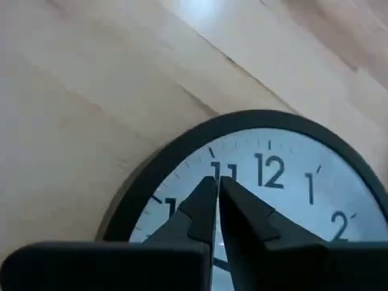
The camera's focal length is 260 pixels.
1. Need depth of pixel <203, 94> from the camera. A rough figure will do. Say it as you would aloud.
Two hundred two millimetres.
2. depth of pixel <196, 16>
A rough figure will do. Say it as you would aloud.
Two hundred sixteen millimetres.
3. Distance of pixel <233, 30> from the lens? A rough figure will do. Say it as you would aloud.
Two hundred twenty-three millimetres.
4. Relative to the camera, is pixel <112, 187> nearer than pixel <212, 47>?
Yep.
5. In terms of distance to the camera, which is greater: pixel <238, 24> or pixel <109, 81>?
Pixel <238, 24>.
